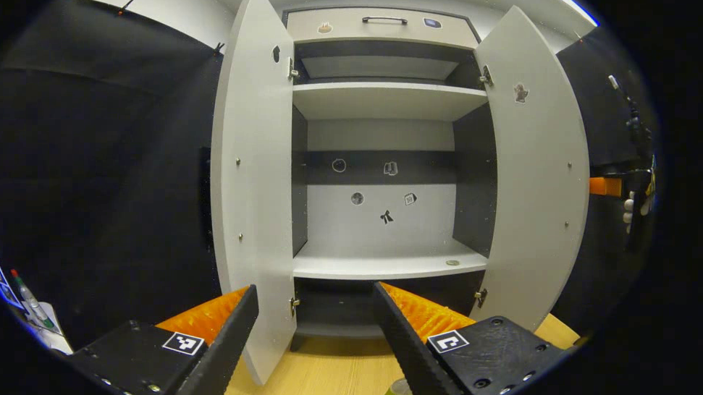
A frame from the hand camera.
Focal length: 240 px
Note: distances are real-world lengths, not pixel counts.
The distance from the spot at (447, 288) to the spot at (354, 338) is 14.6 inches.
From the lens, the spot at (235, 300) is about 4.8 inches away.
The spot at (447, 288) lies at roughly 27.2 inches from the camera.
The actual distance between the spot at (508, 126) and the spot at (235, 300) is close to 21.4 inches.
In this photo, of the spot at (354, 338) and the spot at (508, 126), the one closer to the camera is the spot at (508, 126).
